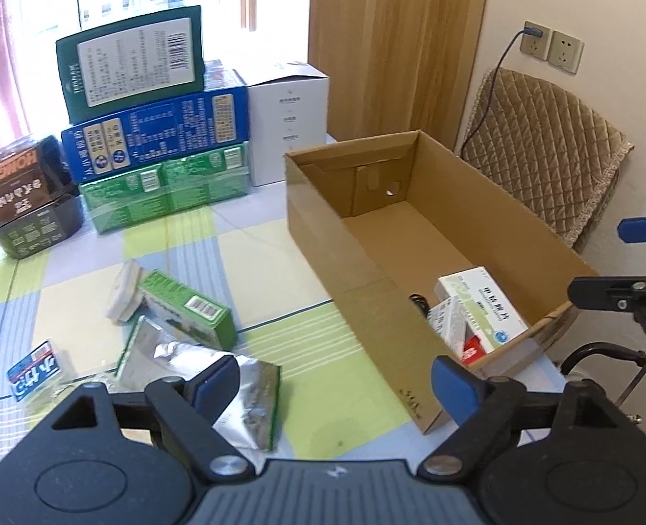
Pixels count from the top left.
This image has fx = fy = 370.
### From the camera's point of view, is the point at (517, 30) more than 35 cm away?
yes

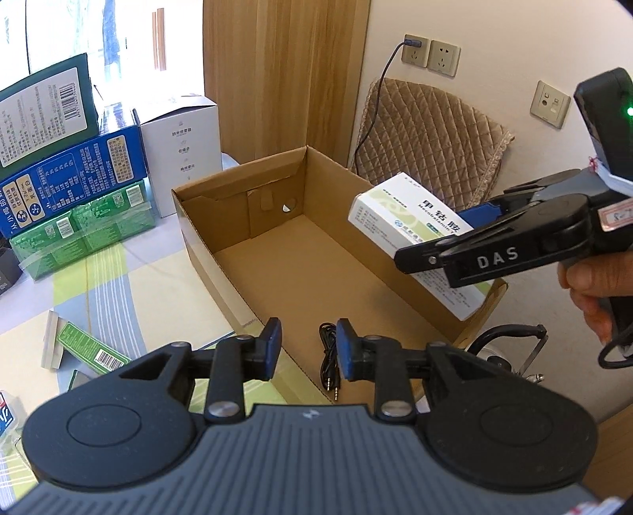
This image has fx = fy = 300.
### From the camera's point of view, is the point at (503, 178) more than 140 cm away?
no

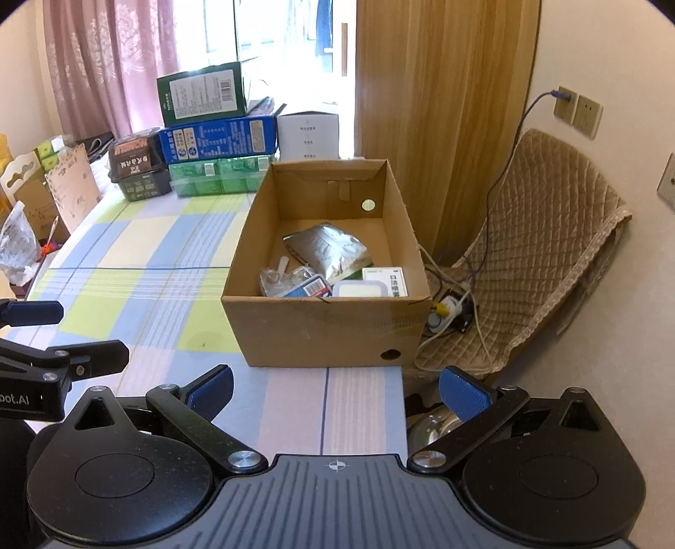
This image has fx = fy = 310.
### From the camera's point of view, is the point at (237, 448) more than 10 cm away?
no

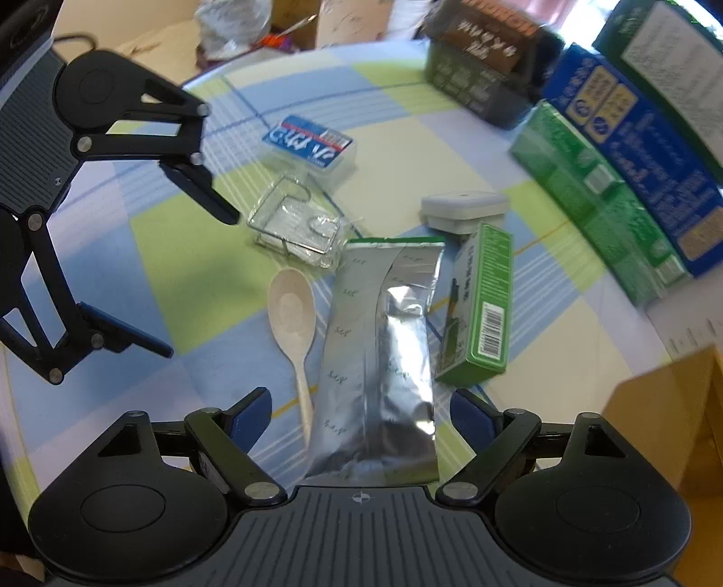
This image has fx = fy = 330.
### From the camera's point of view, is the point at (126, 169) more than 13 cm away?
yes

